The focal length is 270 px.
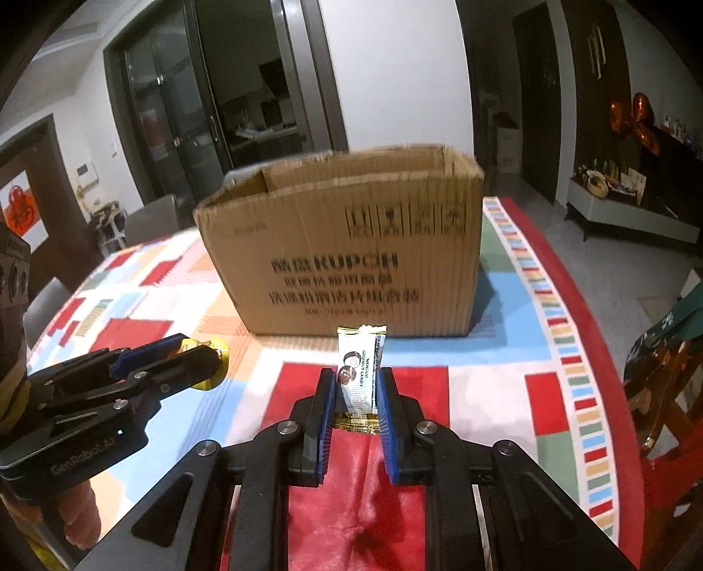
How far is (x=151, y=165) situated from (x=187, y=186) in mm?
400

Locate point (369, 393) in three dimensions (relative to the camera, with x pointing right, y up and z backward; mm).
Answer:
(6, -41, -118)

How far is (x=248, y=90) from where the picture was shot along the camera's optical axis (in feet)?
8.38

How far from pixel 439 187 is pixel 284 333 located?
208mm

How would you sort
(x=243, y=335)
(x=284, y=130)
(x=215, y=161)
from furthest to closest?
(x=284, y=130)
(x=215, y=161)
(x=243, y=335)

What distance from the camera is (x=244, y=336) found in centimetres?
29.9

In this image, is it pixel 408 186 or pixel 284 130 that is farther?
pixel 284 130

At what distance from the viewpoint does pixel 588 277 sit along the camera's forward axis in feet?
4.07

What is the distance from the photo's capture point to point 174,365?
0.367 feet

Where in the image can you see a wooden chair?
(668,374)

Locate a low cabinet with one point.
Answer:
(633,211)

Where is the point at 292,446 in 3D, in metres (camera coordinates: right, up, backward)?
(-0.020, -0.044, -0.074)

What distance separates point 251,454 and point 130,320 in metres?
0.50

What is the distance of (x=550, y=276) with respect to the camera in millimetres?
285

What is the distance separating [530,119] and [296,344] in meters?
3.32

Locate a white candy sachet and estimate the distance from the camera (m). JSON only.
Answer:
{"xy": [358, 374], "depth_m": 0.123}

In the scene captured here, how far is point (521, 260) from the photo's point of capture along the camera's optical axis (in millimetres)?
320

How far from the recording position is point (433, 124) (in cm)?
100.1

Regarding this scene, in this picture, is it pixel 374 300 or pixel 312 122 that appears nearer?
pixel 374 300

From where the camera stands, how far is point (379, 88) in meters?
0.92
